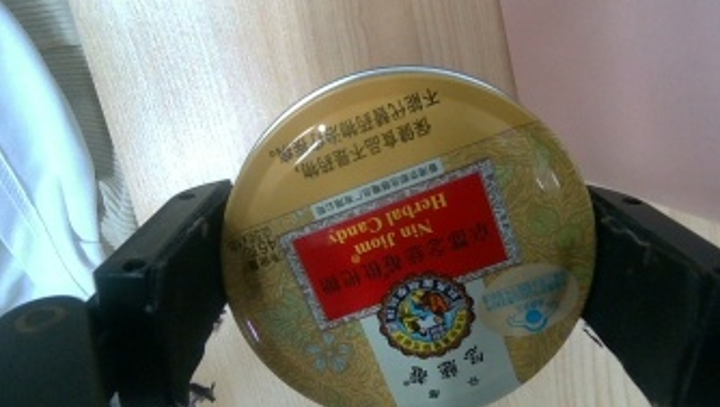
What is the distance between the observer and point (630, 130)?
0.432 ft

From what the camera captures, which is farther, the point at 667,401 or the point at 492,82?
the point at 492,82

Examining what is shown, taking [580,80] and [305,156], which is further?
[580,80]

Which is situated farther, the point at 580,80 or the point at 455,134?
the point at 580,80

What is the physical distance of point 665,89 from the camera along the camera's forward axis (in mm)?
113

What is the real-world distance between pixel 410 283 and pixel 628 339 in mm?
38

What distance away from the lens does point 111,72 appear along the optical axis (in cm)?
19.2

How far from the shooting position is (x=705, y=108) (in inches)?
3.98

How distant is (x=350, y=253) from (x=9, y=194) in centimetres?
24.2

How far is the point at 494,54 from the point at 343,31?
6.5 cm

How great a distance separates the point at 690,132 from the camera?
0.109 m

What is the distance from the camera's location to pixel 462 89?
7.5cm

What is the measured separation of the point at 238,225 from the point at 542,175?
0.172 ft

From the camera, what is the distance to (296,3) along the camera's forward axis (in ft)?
0.627

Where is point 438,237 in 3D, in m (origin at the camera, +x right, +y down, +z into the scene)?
(0.013, 0.006, 0.080)

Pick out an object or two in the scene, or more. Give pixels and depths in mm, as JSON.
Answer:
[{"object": "round golden candy tin", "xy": [410, 246], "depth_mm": 80}]

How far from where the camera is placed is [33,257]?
0.816ft

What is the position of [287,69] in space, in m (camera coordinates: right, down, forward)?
(-0.031, -0.057, 0.196)
